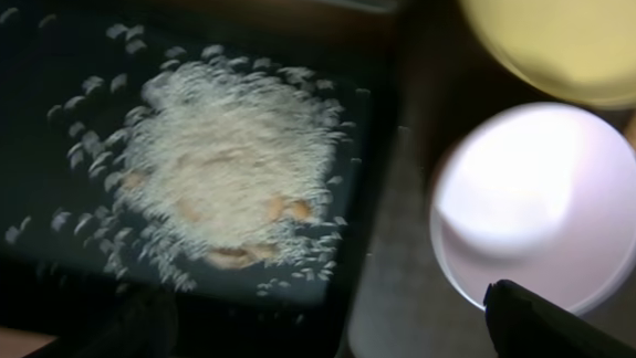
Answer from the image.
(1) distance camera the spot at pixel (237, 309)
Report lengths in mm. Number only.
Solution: 240
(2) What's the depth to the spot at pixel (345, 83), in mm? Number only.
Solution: 219
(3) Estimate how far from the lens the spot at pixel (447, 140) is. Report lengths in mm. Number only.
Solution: 227
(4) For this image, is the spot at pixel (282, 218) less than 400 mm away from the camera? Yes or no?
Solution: yes
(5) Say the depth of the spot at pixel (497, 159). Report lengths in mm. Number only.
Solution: 226
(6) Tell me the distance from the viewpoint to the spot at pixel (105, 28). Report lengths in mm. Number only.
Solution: 210
